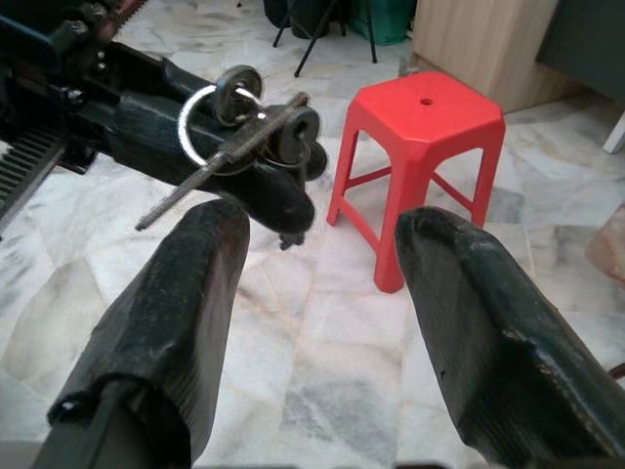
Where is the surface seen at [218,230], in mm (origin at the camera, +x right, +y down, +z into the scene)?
(-19, 0, 77)

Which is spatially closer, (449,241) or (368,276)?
(449,241)

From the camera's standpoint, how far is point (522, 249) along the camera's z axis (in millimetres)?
1117

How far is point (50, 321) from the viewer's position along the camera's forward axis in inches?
39.72

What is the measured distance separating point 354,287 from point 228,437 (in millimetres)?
462

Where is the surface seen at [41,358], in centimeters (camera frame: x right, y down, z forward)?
(-66.9, 31.4, 93.9)

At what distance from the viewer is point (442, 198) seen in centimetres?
126.2

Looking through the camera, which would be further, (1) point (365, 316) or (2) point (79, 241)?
(2) point (79, 241)

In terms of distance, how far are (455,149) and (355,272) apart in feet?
1.401

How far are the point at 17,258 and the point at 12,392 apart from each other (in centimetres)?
45.5

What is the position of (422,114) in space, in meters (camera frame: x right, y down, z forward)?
(0.229, -0.246, 0.832)

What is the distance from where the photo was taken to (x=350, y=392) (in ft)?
2.793

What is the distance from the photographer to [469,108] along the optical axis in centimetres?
84.4

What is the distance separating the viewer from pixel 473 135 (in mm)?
815

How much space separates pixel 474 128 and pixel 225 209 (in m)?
0.825

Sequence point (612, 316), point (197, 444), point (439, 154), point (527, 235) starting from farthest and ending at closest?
point (527, 235), point (612, 316), point (439, 154), point (197, 444)

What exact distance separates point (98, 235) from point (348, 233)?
79.2cm

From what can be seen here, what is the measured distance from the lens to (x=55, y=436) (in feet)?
0.198

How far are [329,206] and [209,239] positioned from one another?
1093 millimetres

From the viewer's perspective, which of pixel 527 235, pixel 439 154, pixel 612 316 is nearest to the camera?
pixel 439 154

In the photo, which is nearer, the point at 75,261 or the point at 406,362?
the point at 406,362

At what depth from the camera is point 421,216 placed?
9.4 cm

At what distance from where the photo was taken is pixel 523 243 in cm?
113.1
